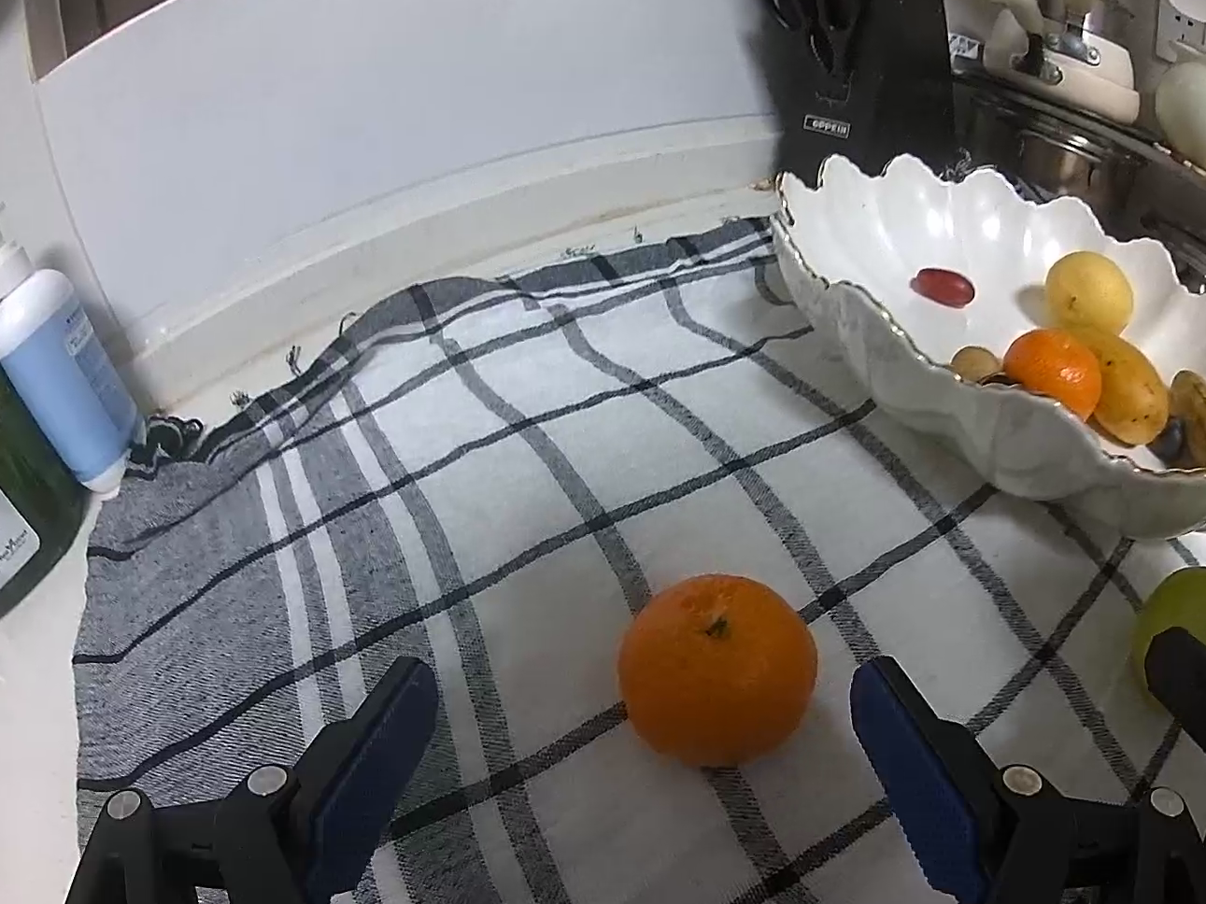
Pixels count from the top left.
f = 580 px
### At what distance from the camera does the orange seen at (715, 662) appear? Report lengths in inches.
4.7 inches

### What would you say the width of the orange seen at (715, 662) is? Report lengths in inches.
1.8 inches

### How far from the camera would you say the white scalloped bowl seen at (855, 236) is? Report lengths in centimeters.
27.0 centimeters

